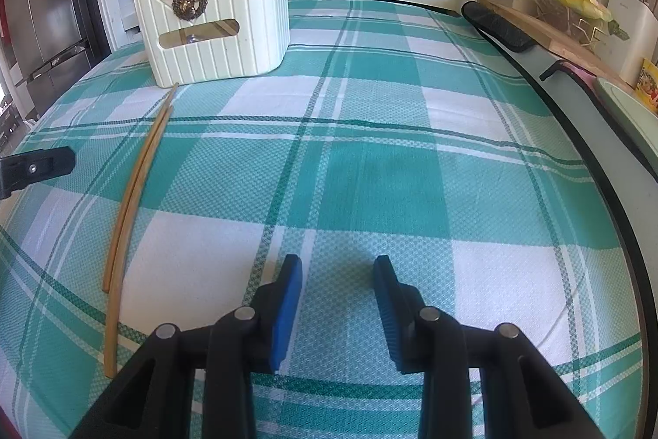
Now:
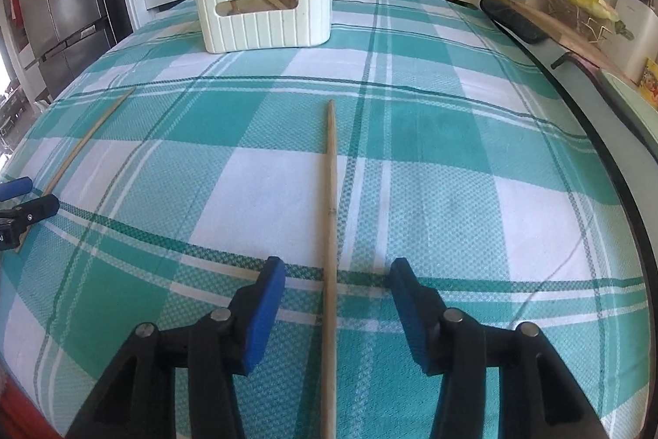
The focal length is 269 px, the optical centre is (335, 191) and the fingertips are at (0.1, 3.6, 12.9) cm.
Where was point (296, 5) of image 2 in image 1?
[237, 31]
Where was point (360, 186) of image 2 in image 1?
[273, 265]
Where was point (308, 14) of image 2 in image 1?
[251, 39]
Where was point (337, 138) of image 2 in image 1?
[258, 199]
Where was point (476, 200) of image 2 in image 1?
[421, 281]
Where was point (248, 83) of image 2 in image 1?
[183, 127]
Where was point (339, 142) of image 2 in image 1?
[257, 205]
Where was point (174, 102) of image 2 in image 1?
[115, 150]
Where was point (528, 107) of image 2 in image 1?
[511, 132]
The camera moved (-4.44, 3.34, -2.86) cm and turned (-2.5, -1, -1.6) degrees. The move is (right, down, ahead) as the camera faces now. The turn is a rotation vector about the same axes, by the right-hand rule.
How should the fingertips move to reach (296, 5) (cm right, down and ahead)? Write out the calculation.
Same point in image 1: (237, 31)
Lens distortion: too large to triangulate
Estimated depth ~ 23.9 cm
Right of the camera ~ -4.3 cm
Down from the camera ~ -20.2 cm
From the fingertips = (right, down, depth) - fingertips = (-4.3, -20.2, 23.9) - (0.1, 3.6, 12.9) = (-4.4, -23.8, 11.0) cm
If I closed now, would that point be between the fingertips? no
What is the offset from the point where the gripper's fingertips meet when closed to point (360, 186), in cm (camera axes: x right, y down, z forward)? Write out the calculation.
Same point in image 1: (273, 265)
Lens distortion: small
Without the rotation = (273, 265) rotated by (2.5, 1, 1.6) degrees = (277, 251)
Disparity in x = 277 - 360 = -83 px
Pixels from centre = 277 - 335 = -58 px
Depth = (focal length * move right - pixels from centre * move ahead) / disparity = (269 * (-4.44) - (-58) * (-2.86)) / (-83) = (-1194.36 - 165.88) / (-83) = -1360.24 / (-83) = 16.4 cm
Right of the camera = (x - centre x) * depth / focal length = (360 - 335) * 16.4 / 269 = 1.5 cm
Down from the camera = (y - centre y) * depth / focal length = (186 - 191) * 16.4 / 269 = -0.3 cm
From the fingertips = (right, down, depth) - fingertips = (1.5, -0.3, 16.4) - (0.1, 3.6, 12.9) = (1.4, -3.9, 3.5) cm
If I closed now, would that point be between the fingertips? no
